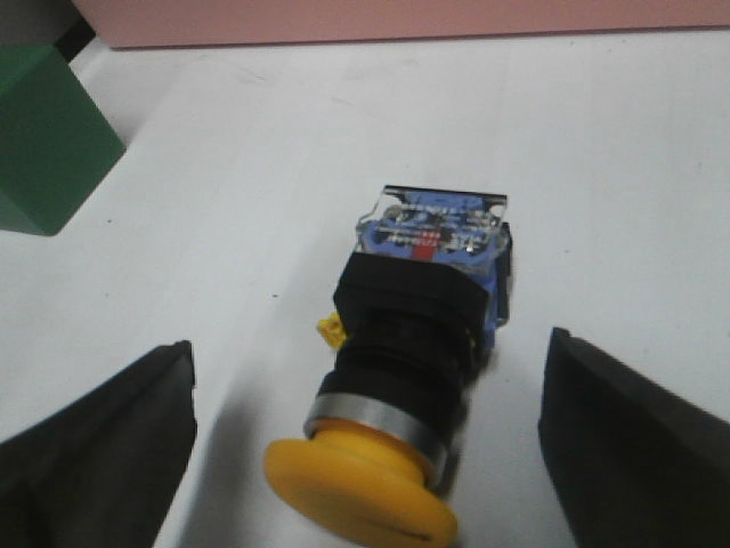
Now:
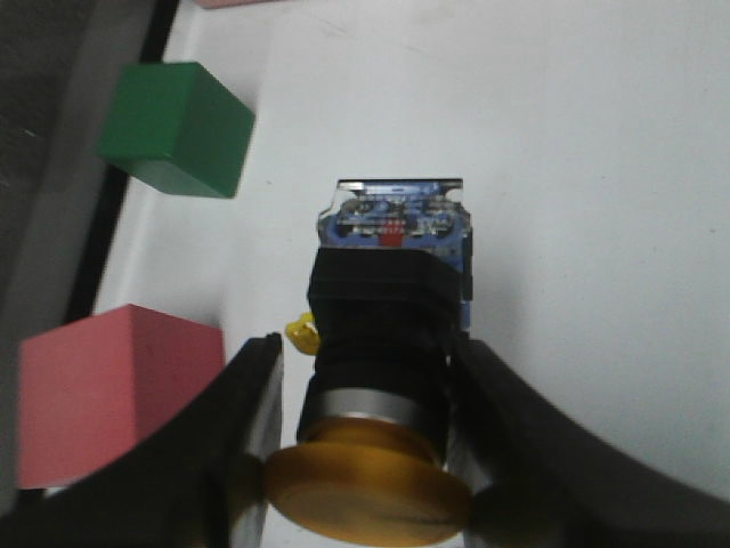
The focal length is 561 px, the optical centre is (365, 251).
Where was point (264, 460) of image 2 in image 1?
on the gripper
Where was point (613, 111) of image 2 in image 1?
[583, 177]
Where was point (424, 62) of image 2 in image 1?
[352, 113]
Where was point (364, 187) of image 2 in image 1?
moved
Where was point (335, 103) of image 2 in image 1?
[232, 144]
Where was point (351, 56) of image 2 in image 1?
[266, 102]
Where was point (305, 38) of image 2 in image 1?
[216, 82]
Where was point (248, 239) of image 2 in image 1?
[50, 288]
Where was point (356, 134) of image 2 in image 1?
[248, 177]
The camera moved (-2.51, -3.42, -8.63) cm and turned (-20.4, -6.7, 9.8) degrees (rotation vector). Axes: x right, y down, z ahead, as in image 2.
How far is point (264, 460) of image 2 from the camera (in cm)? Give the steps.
Same point in image 1: it moves with the camera, so can't triangulate
Estimated depth ≈ 9.7 cm
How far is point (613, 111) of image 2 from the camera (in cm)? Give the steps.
Same point in image 1: (583, 177)
Lens distortion: small
With the camera's turn undone = (583, 177) rotated by (20.4, 6.7, -9.8) degrees = (662, -110)
Shift in y = -110 - 111 = -221 px
Pixels from centre = -110 - 251 = -361 px
Depth = (focal length × move down - pixels from centre × move ahead) / shift = (561 × (-3.42) - (-361) × (-8.63)) / (-221) = (-1918.62 - 3115.43) / (-221) = -5034.05 / (-221) = 22.8 cm
